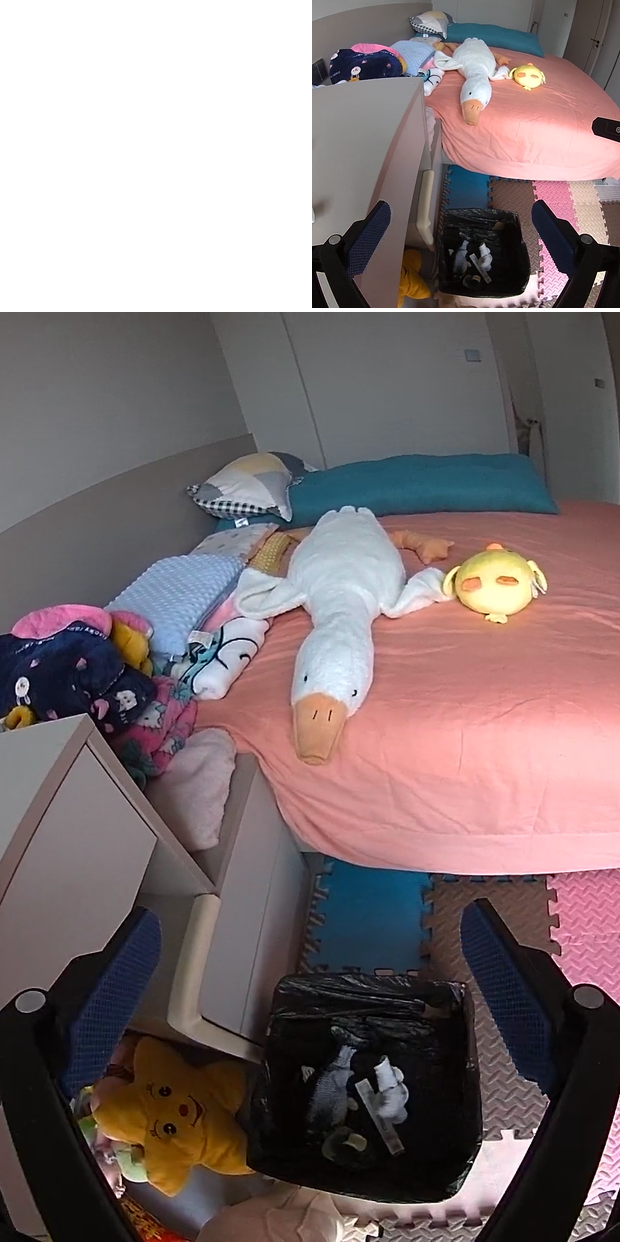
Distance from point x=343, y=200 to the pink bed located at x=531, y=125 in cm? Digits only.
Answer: 78.1
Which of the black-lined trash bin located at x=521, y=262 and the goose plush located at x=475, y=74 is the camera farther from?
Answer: goose plush
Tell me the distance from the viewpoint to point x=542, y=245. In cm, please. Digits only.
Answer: 78.8
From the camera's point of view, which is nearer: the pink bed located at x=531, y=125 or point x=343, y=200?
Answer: point x=343, y=200
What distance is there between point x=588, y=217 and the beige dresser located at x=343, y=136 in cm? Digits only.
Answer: 129.1
